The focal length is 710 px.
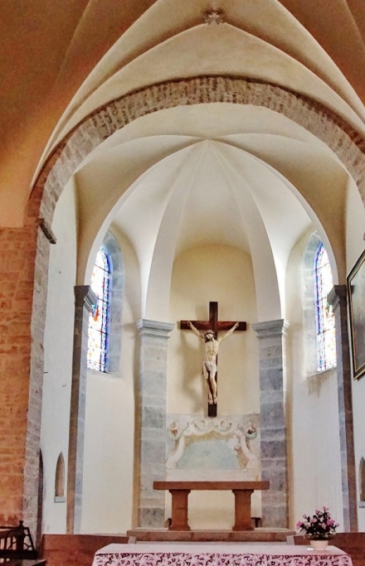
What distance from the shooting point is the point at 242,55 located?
11.2 metres

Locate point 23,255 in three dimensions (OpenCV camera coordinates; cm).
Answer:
(-235, -40, 1079)

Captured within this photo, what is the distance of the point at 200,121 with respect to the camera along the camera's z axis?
550 inches

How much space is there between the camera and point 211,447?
1631 centimetres

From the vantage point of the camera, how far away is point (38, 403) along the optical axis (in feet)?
35.0

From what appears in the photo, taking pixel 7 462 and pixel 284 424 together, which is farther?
pixel 284 424

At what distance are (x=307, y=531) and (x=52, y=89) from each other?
7066mm

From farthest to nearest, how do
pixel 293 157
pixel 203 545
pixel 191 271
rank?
pixel 191 271
pixel 293 157
pixel 203 545

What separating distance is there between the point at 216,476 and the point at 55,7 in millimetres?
10375

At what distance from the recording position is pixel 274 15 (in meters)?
10.1

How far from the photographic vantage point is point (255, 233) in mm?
16448

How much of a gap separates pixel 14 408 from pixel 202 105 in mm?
6591

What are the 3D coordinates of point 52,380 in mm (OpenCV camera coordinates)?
(-2257, 1711, 12585)

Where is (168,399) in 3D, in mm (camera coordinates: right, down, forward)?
(-324, 2779, 17062)

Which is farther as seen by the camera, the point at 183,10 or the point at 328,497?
the point at 328,497

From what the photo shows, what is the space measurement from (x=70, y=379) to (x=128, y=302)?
10.8 feet

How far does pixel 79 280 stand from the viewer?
48.0 feet

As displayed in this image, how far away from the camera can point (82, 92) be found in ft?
35.4

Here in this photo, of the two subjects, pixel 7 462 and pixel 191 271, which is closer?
pixel 7 462

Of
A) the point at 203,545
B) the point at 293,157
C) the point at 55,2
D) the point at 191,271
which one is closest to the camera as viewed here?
the point at 203,545

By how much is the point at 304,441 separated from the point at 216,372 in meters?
2.76

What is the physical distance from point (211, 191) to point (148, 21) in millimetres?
6376

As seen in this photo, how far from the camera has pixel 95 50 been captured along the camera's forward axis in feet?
33.9
